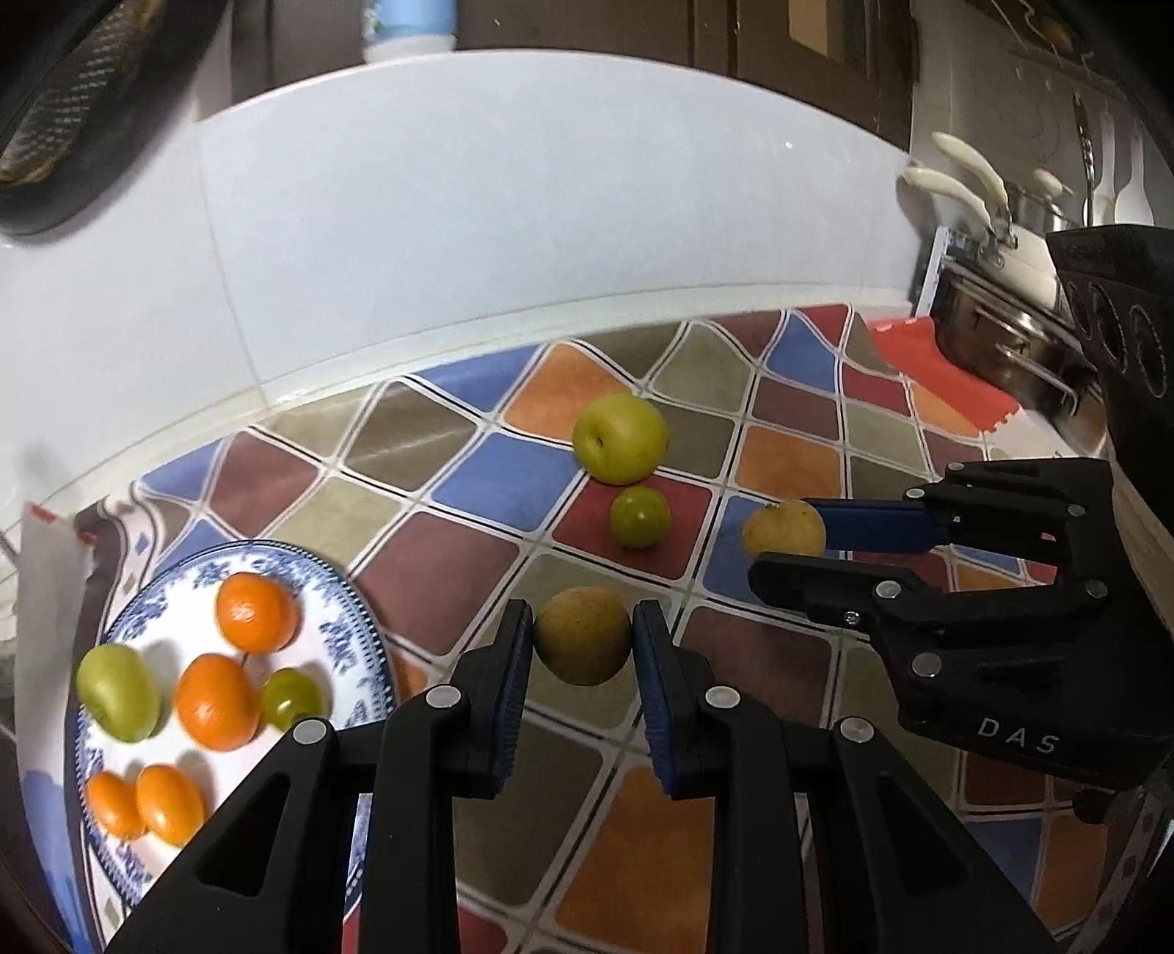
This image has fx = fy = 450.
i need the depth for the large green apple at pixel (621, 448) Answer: It's 22.1 centimeters away.
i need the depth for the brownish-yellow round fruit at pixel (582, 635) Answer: It's 10.5 centimeters away.
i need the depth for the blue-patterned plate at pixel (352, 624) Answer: It's 17.0 centimeters away.
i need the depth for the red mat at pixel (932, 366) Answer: It's 38.5 centimeters away.
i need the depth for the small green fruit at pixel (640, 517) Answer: It's 20.5 centimeters away.
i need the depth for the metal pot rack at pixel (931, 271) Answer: It's 39.1 centimeters away.
